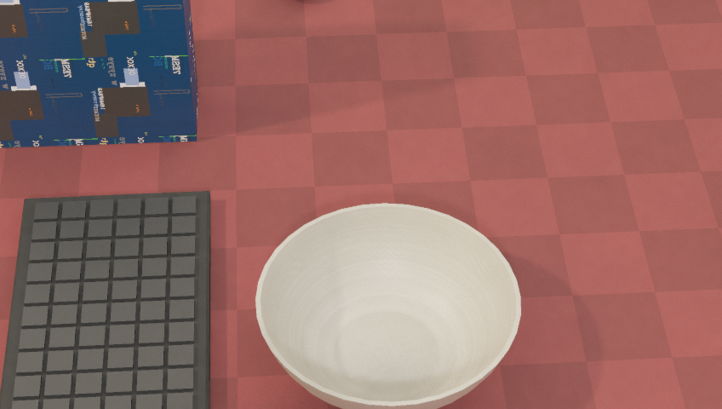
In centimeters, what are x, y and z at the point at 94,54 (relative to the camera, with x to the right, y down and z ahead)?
(-18.6, -10.5, 105.0)

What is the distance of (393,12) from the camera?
1224mm

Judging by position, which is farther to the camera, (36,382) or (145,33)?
(145,33)

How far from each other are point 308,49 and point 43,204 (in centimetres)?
26.1

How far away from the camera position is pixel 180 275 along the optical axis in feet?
3.29

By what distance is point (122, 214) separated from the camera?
1.04 meters

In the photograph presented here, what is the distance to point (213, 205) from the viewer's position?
1070mm

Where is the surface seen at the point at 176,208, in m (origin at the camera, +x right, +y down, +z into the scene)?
(-0.128, 0.003, 1.044)

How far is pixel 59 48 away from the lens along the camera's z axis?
104.4 centimetres

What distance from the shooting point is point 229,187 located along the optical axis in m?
1.08

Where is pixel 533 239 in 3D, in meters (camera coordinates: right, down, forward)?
(0.120, 0.025, 1.049)

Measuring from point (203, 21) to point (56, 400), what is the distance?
39.6cm

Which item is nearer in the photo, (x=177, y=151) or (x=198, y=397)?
(x=198, y=397)

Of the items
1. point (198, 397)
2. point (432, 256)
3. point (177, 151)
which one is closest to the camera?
point (198, 397)

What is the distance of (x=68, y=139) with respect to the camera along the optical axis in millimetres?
1106

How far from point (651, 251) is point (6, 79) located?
1.536 feet

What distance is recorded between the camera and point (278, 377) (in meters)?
0.96

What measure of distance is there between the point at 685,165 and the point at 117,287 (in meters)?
0.42

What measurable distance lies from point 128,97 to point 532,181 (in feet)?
0.97

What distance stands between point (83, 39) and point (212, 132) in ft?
0.43

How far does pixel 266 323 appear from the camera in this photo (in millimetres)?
934

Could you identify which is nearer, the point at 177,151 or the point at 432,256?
the point at 432,256

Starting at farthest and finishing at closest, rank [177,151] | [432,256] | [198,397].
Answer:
1. [177,151]
2. [432,256]
3. [198,397]
